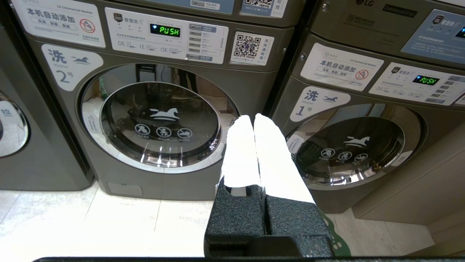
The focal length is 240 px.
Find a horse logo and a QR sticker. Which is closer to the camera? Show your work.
Horse logo: pixel (359, 143), depth ≈ 89.8 cm
QR sticker: pixel (252, 44), depth ≈ 61.1 cm
Compare the depths: 61.1 < 89.8
Answer: QR sticker
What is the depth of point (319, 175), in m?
1.056
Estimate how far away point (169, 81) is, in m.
0.689
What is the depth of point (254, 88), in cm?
72.5
